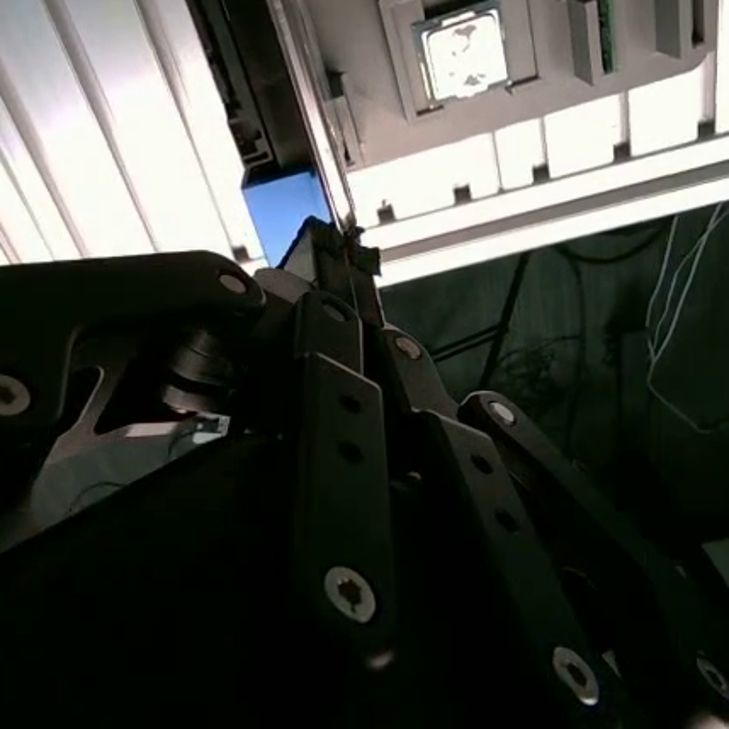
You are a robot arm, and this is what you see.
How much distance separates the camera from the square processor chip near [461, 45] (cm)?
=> 28.5 cm.
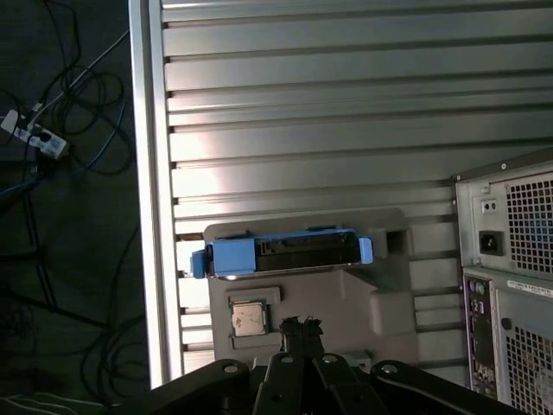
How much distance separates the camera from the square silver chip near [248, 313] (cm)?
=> 34.8 cm.
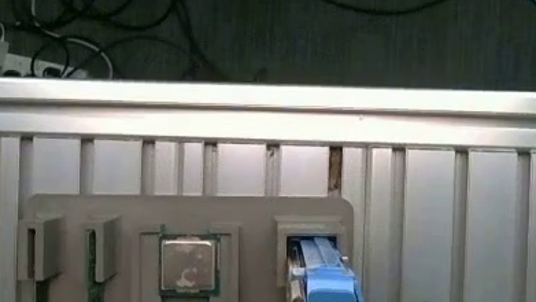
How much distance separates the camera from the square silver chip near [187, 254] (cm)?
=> 32.2 cm.
